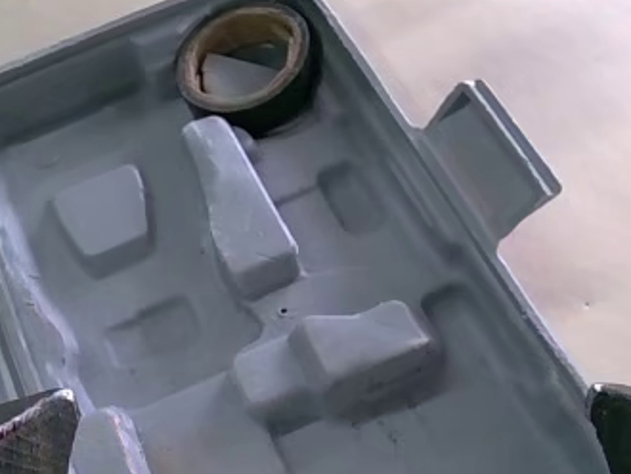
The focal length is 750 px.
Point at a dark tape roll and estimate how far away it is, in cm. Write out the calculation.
Position in the image: (253, 23)
Opposite edges: (186, 38), (314, 88)
Apparent size = √((314 - 186)² + (88 - 38)²) = 137 px
True size ≈ 4.3 cm
Distance = focal length · true size / apparent size = 750 · 4.3 / 137 = 23.5 cm
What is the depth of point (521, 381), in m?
0.185
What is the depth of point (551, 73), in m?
0.232
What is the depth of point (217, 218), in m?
0.203
